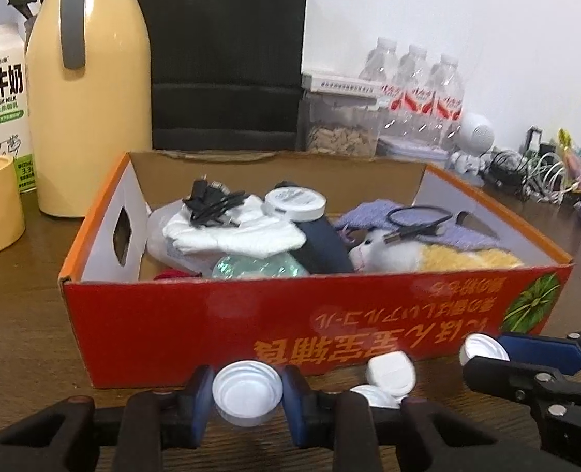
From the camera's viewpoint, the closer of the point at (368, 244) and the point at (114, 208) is the point at (114, 208).
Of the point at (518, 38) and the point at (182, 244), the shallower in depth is the point at (182, 244).
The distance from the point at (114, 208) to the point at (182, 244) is 7.3 centimeters.
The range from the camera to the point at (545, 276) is 22.1 centimeters.
